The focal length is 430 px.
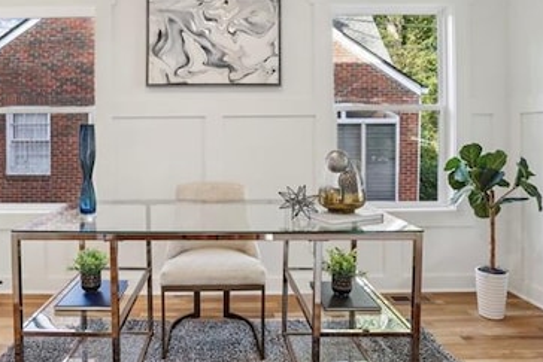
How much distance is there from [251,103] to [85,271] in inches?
67.8

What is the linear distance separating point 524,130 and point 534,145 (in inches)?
5.7

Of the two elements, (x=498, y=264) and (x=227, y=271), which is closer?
(x=227, y=271)

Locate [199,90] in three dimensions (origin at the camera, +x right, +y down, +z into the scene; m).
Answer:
(-0.54, -0.67, 3.09)

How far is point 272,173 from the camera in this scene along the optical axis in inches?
127

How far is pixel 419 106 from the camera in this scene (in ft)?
11.3

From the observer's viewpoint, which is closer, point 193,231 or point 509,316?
point 193,231

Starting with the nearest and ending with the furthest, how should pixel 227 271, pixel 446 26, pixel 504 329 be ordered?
1. pixel 227 271
2. pixel 504 329
3. pixel 446 26

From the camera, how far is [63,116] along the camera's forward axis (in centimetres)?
311

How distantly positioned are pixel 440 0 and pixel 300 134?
4.71 ft

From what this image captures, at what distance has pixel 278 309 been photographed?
305cm

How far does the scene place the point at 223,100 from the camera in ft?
10.2

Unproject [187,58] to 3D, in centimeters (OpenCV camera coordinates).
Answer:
(-62, -89, 303)

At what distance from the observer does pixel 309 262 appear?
3.34m

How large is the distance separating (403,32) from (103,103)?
2347 mm

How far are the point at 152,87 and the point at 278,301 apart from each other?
1.79 meters

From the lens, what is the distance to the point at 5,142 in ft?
10.1

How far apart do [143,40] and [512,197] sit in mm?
2788

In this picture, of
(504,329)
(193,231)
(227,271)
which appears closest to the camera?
(193,231)

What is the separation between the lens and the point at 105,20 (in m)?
2.96

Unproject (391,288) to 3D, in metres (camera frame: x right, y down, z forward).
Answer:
(0.86, 0.78, 3.44)

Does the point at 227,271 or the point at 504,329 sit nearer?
the point at 227,271

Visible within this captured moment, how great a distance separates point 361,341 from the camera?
261 cm
